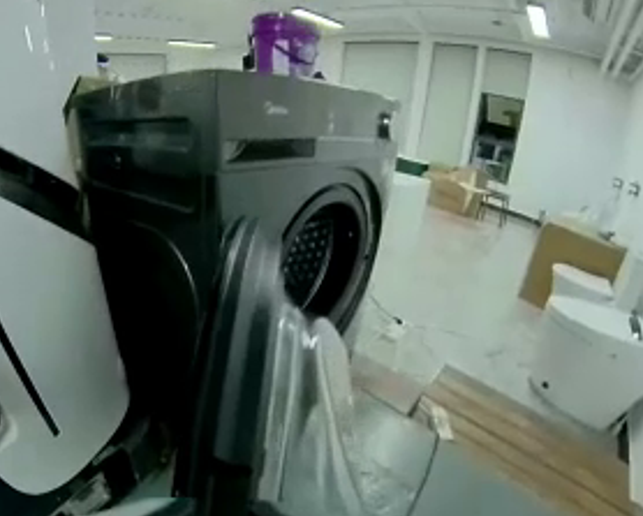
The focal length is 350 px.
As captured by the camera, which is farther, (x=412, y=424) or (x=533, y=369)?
(x=533, y=369)

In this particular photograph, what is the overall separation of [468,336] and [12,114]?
2.29 m

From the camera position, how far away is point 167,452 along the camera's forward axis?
721 millimetres

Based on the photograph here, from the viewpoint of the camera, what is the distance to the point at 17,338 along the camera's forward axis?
1.068 feet

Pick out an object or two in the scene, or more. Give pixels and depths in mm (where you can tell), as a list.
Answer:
- washing machine (237, 167): 482 mm
- door (227, 364)

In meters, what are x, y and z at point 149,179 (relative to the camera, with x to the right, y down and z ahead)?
(-0.285, -0.145, 0.550)

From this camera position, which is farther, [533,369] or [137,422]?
[533,369]

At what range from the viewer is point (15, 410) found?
1.040ft

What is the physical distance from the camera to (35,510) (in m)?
0.34

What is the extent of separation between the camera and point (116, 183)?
2.035ft

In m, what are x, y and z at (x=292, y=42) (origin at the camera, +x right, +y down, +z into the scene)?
(-0.045, -0.498, 0.778)

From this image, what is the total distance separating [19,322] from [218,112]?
1.243 ft

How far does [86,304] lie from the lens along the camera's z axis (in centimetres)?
46.9

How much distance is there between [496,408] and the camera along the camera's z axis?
138.8cm

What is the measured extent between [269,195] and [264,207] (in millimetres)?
19

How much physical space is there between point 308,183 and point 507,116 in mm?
5911

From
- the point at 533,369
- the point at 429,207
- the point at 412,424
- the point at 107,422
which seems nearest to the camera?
the point at 107,422

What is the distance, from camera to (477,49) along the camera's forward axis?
5279 mm
